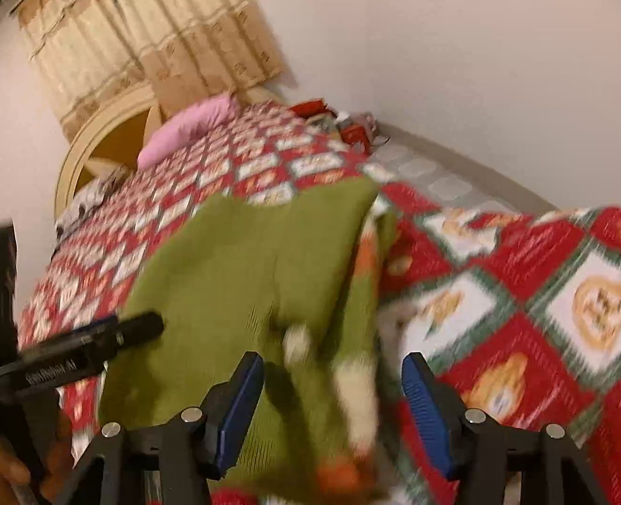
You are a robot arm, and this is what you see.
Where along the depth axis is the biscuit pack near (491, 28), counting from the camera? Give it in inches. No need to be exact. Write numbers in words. not in view
Could you check if the spot at pixel (311, 337) is closer to the camera than 4 inches? (Y/N) N
Where in the image can you see the floor? (448, 185)
How far would I have to move to get from the spot at pixel (306, 138) to the spot at pixel (408, 459) in a straight line? Give it in inches. No need to be exact. Write numbers in words. twenty-two inches
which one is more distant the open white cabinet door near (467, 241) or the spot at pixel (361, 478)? not found
